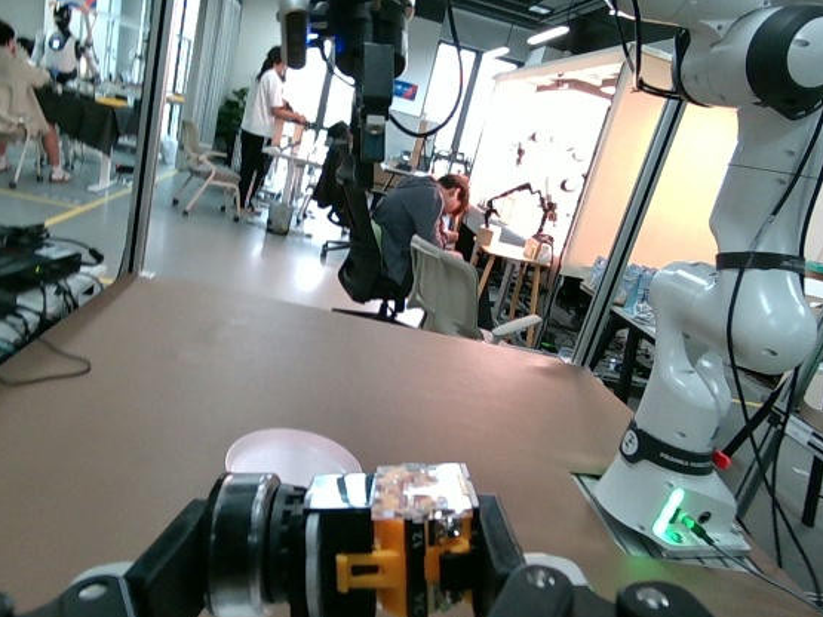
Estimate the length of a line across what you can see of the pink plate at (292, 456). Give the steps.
True size ≈ 18.3 cm
Edges: (232, 444), (360, 470)
Size in the image = sqrt((360 - 232)^2 + (470 - 444)^2) = 131 px
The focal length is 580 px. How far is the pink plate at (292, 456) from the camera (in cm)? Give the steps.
Distance from the camera = focal length * true size / size in the image = 580 * 18.3 / 131 = 81.0 cm
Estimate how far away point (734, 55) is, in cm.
65.6
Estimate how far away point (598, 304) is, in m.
1.45
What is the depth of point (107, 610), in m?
0.10
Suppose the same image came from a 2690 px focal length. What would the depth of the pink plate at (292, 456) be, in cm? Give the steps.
Distance from the camera = focal length * true size / size in the image = 2690 * 18.3 / 131 = 375.8 cm
